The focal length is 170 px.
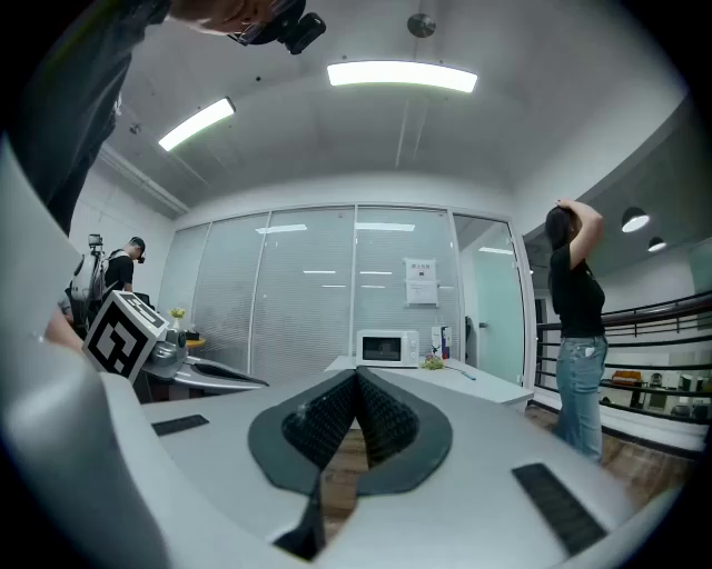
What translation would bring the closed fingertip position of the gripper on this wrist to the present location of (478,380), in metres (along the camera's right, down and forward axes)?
(0.644, 0.441, 0.582)

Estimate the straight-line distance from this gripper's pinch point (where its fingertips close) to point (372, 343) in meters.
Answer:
1.077

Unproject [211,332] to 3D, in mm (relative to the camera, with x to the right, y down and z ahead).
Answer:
(-1742, 574, 1633)

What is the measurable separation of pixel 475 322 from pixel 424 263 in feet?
4.546

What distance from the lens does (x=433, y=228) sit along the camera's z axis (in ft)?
5.576

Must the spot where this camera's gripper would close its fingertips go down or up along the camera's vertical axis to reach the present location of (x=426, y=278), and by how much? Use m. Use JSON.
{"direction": "up", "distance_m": 0.124}

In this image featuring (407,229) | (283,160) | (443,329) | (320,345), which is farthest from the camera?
(283,160)

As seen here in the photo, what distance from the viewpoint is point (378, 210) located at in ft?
5.861

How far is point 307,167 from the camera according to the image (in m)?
2.002

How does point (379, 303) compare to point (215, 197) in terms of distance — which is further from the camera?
point (215, 197)

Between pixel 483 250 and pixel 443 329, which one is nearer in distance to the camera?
pixel 443 329

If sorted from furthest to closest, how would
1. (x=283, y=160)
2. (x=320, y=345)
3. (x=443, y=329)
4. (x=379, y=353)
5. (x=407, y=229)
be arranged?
(x=283, y=160), (x=407, y=229), (x=320, y=345), (x=443, y=329), (x=379, y=353)

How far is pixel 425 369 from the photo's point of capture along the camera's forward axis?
100.2 cm

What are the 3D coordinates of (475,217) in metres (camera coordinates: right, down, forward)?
(1.473, -0.842, 1.734)

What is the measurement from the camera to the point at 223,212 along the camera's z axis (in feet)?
6.516

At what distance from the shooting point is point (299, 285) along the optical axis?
166.5cm

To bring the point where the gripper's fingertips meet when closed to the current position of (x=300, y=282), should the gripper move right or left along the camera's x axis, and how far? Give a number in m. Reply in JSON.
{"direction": "left", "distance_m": 0.553}

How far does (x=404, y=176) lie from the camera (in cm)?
187.1

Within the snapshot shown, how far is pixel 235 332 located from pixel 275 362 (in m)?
0.598

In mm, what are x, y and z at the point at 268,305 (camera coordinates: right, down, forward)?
(-915, 205, 1646)

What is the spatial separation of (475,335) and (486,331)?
18.1 centimetres

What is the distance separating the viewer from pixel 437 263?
5.298 ft

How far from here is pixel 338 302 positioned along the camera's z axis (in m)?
1.600

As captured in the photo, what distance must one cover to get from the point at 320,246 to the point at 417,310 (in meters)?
1.179

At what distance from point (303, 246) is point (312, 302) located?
2.066 feet

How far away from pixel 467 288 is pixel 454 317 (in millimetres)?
798
